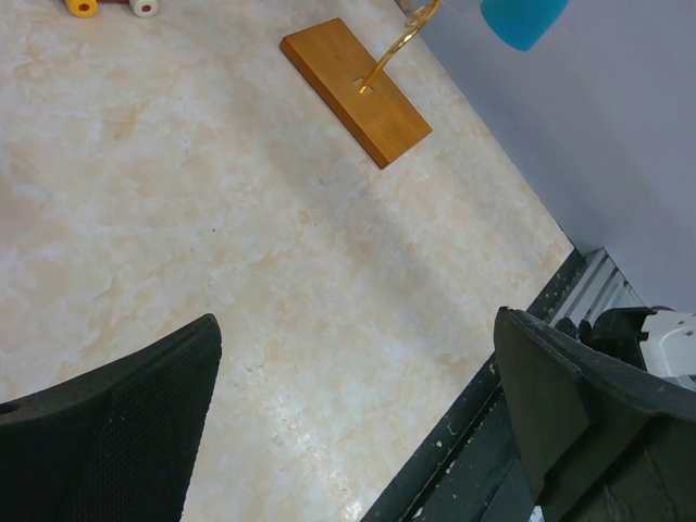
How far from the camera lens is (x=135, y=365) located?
0.325ft

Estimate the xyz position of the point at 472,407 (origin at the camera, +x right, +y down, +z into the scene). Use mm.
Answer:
(151, 177, 562)

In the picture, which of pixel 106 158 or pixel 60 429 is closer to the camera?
pixel 60 429

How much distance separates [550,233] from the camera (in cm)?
77.9

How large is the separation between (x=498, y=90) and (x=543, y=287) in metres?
0.361

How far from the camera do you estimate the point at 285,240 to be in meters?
0.516

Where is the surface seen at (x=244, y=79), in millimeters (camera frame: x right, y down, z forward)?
(-126, -220, 573)

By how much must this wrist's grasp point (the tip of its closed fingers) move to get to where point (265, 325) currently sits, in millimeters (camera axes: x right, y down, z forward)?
(-86, 45, 319)

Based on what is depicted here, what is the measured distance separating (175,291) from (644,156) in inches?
28.34

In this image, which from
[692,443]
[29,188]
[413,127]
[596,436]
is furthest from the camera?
[413,127]

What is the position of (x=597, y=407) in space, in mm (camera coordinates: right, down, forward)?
(46, 27, 85)

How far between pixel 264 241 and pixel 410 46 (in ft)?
1.563

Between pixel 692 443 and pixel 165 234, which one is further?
pixel 165 234

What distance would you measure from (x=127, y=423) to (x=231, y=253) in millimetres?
400

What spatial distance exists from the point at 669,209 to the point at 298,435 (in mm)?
685

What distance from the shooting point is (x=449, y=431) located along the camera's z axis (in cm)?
53.4

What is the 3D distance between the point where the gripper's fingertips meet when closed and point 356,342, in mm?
370

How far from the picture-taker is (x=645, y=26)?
64.9 centimetres

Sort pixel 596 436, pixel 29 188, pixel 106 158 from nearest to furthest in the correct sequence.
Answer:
pixel 596 436
pixel 29 188
pixel 106 158

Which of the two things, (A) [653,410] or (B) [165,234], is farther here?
(B) [165,234]

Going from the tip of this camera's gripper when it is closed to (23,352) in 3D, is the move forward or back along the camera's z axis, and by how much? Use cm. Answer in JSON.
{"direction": "forward", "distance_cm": 21.5}

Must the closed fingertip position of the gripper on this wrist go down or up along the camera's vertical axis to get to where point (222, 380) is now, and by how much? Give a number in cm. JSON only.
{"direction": "down", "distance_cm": 8.8}

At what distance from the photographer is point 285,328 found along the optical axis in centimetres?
47.8

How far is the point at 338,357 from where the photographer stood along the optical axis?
0.495 metres

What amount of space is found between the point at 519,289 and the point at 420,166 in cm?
23.1

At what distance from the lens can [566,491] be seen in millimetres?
99

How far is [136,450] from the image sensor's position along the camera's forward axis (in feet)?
0.301
